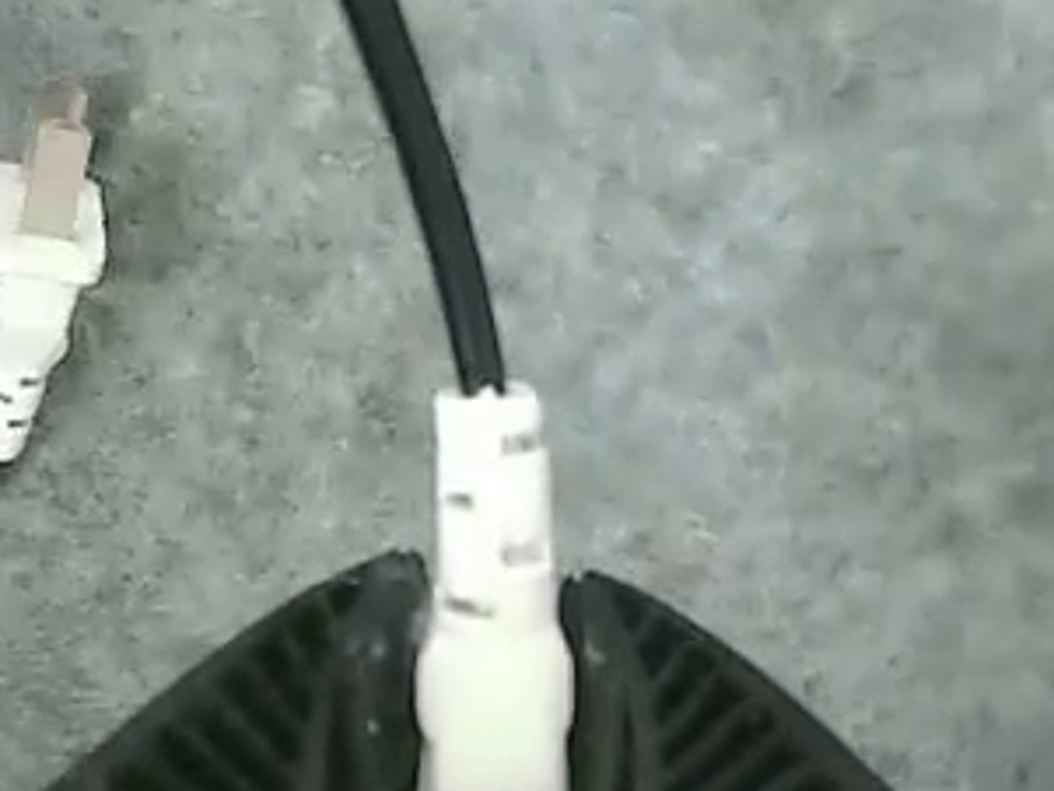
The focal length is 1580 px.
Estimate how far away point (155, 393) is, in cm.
22.3
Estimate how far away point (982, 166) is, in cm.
22.2
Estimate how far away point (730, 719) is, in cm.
11.0
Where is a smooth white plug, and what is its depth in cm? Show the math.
Position in the image: (40, 204)
Edge pixels: (32, 420), (49, 95)
Size in pixels = √((49 − 32)² + (420 − 95)²) = 325 px
Real size ≈ 4.4 cm
Depth = focal length × real size ÷ size in pixels = 1580 × 4.4 ÷ 325 = 21.4 cm
